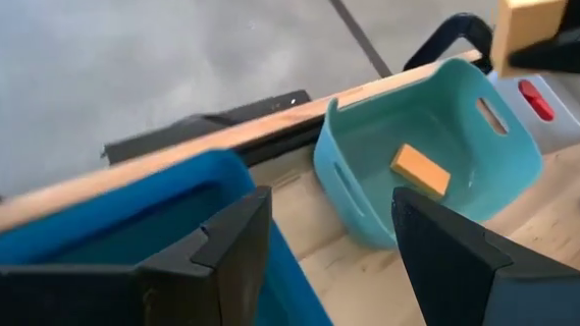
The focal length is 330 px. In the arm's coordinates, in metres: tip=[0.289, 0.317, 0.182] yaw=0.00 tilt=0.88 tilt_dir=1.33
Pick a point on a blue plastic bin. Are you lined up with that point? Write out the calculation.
Blue plastic bin: at (55, 239)
Going straight down, the gripper lands at: (256, 276)
Error right in the image: about -0.140 m
Error up in the image: about 0.014 m
Image right, in the arm's axes = (cos(yaw), sin(yaw)) = (cos(0.00), sin(0.00)) = (1.000, 0.000)
Image up, in the arm's axes = (-sin(yaw), cos(yaw)) = (0.000, 1.000)
Move = error right * image right + error up * image up = -0.140 * (1.000, 0.000) + 0.014 * (0.000, 1.000) = (-0.140, 0.014) m
New position = tip + move = (0.289, 0.317) + (-0.140, 0.014) = (0.149, 0.331) m
Distance to move = sqrt((-0.140)^2 + 0.014^2) = 0.141 m
Lined up (within 0.02 m)? 0.141 >= 0.02, so no
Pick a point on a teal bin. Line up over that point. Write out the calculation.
Teal bin: at (424, 115)
Going straight down, the gripper lands at: (256, 276)
Error right in the image: about 0.187 m
Error up in the image: about 0.186 m
Image right, in the arm's axes = (cos(yaw), sin(yaw)) = (cos(0.00), sin(0.00)) = (1.000, 0.000)
Image up, in the arm's axes = (-sin(yaw), cos(yaw)) = (0.000, 1.000)
Move = error right * image right + error up * image up = 0.187 * (1.000, 0.000) + 0.186 * (0.000, 1.000) = (0.187, 0.186) m
New position = tip + move = (0.289, 0.317) + (0.187, 0.186) = (0.476, 0.503) m
Distance to move = sqrt(0.187^2 + 0.186^2) = 0.264 m
Lined up before moving (within 0.02 m)? 0.264 >= 0.02, so no
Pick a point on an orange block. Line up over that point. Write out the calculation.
Orange block: at (413, 166)
Going straight down, the gripper lands at: (256, 276)
Error right in the image: about 0.153 m
Error up in the image: about 0.111 m
Image right, in the arm's axes = (cos(yaw), sin(yaw)) = (cos(0.00), sin(0.00)) = (1.000, 0.000)
Image up, in the arm's axes = (-sin(yaw), cos(yaw)) = (0.000, 1.000)
Move = error right * image right + error up * image up = 0.153 * (1.000, 0.000) + 0.111 * (0.000, 1.000) = (0.153, 0.111) m
New position = tip + move = (0.289, 0.317) + (0.153, 0.111) = (0.442, 0.428) m
Distance to move = sqrt(0.153^2 + 0.111^2) = 0.189 m
Lined up before moving (within 0.02 m)? 0.189 >= 0.02, so no
